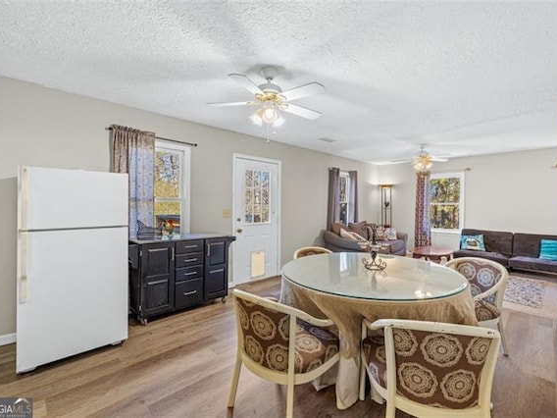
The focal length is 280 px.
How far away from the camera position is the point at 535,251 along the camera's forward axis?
5.31 m

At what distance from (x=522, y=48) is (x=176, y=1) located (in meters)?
2.47

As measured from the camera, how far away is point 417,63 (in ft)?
7.56

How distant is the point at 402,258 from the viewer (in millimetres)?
2760

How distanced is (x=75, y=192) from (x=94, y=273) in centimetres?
73

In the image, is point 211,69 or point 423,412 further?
point 211,69

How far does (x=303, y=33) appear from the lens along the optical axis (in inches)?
75.9

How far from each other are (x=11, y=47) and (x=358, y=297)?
10.4ft

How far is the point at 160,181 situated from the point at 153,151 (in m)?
0.43

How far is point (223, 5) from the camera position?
1688 millimetres

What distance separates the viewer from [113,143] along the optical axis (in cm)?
333

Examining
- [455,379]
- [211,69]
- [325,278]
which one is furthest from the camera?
[211,69]

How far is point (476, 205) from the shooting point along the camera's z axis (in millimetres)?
6407

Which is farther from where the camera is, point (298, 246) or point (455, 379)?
point (298, 246)

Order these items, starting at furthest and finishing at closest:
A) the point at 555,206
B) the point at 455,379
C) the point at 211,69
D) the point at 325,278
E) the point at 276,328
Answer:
the point at 555,206 > the point at 211,69 > the point at 325,278 > the point at 276,328 > the point at 455,379

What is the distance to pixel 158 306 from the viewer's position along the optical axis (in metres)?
3.24

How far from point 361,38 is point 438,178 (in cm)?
615

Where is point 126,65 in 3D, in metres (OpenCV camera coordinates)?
(-1.31, -1.25, 2.46)

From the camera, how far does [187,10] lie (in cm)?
174

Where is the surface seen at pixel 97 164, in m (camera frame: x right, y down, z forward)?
(-2.08, -0.51, 3.27)

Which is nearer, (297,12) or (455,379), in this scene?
(455,379)

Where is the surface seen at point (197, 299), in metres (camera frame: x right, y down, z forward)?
(-1.03, 1.16, 3.60)

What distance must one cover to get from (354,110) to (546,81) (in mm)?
1823
